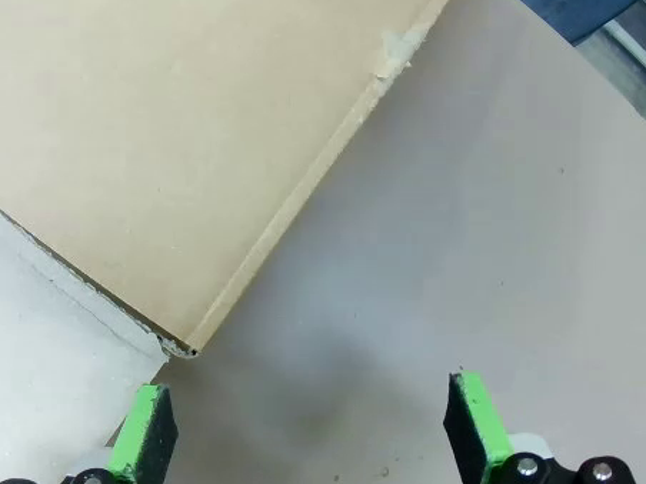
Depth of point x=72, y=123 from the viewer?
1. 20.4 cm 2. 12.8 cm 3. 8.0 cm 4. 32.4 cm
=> 2.
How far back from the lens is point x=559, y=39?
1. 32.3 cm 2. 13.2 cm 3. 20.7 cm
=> 1.
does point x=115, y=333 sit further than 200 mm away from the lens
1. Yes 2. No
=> 2.
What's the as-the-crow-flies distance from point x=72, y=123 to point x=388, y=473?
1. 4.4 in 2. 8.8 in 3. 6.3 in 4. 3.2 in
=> 2.
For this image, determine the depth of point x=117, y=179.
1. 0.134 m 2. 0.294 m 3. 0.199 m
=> 1.
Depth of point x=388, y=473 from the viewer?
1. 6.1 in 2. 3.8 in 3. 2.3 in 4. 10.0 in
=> 4.
